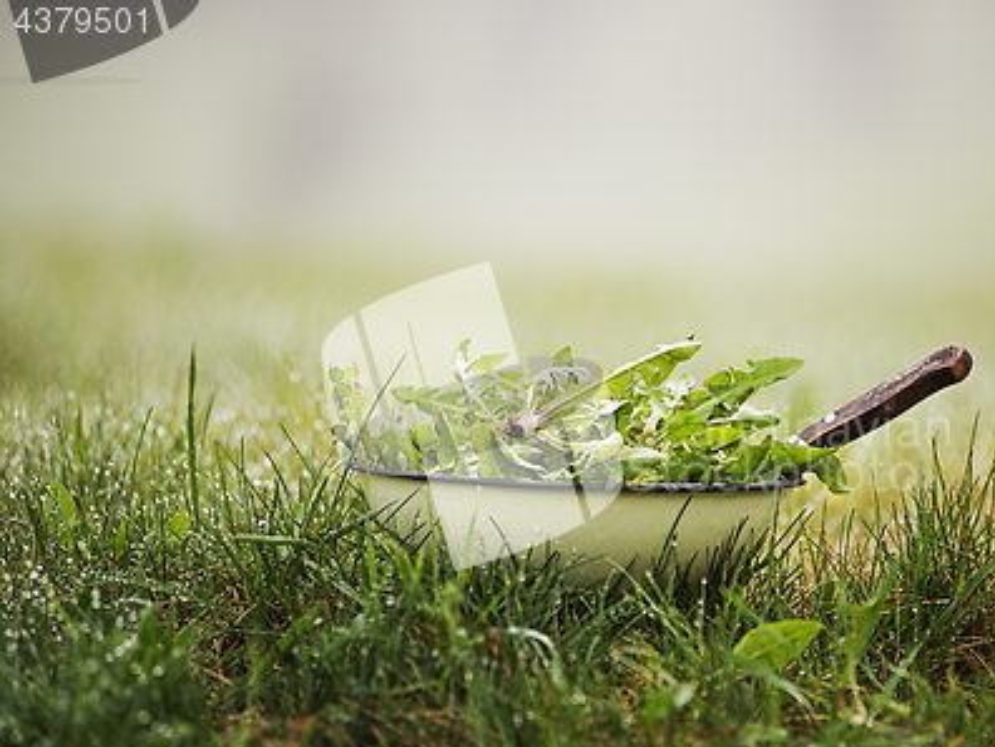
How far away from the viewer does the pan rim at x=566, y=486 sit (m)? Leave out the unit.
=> 0.590
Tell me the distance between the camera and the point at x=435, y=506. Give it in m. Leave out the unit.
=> 0.612
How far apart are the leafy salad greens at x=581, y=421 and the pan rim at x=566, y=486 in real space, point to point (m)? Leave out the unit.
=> 0.064
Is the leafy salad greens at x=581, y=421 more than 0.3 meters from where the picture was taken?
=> yes
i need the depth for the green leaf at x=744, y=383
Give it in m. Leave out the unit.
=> 0.684
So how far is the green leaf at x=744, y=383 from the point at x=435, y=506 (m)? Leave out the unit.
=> 0.190
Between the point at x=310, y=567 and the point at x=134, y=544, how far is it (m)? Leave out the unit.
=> 0.137
